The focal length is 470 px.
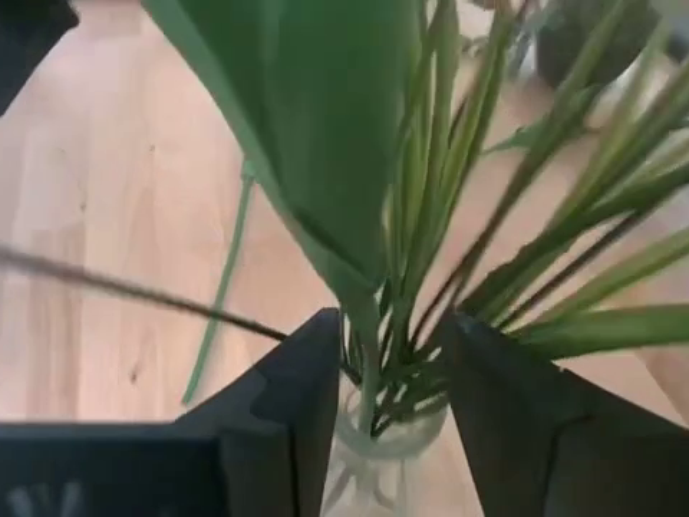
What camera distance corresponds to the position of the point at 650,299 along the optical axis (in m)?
0.32

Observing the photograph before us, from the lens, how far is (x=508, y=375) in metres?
0.07

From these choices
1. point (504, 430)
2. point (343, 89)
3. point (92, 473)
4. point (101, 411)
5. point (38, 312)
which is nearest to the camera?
point (92, 473)

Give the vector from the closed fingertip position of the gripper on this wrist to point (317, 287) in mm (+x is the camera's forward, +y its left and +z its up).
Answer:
(196, 28, -2)

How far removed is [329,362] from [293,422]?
2.7 cm

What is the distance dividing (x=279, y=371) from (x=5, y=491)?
41 mm

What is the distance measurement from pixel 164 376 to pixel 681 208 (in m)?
0.41

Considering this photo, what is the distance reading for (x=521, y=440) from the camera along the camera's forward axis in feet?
0.22

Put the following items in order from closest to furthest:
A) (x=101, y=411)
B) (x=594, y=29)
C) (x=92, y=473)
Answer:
1. (x=92, y=473)
2. (x=101, y=411)
3. (x=594, y=29)

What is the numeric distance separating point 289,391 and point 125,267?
10.75 inches

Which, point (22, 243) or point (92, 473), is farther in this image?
point (22, 243)

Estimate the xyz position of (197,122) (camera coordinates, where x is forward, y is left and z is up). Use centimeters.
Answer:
(39.9, 12.6, 11.6)

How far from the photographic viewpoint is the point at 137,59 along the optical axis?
0.45 meters

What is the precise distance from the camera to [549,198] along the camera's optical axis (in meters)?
0.37

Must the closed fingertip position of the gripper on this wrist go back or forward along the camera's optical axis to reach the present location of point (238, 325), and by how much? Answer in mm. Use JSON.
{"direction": "forward", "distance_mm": 176}

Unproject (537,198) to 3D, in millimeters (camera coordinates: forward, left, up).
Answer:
(372, -155, 48)

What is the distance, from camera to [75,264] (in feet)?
0.99

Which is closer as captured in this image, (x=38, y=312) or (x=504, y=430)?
(x=504, y=430)

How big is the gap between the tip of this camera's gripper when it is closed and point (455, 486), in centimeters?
16.8

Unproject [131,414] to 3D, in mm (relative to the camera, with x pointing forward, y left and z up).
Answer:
(249, 114, -83)

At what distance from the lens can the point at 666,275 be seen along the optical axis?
1.094 feet

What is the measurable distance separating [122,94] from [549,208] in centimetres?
38.0

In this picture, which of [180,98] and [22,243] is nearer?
[22,243]

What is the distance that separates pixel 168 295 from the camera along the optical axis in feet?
0.97

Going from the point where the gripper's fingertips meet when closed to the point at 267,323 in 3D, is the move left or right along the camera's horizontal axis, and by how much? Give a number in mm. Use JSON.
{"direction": "left", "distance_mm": 58}

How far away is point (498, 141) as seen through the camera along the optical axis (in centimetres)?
41.3

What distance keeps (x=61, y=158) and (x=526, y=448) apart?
1.312ft
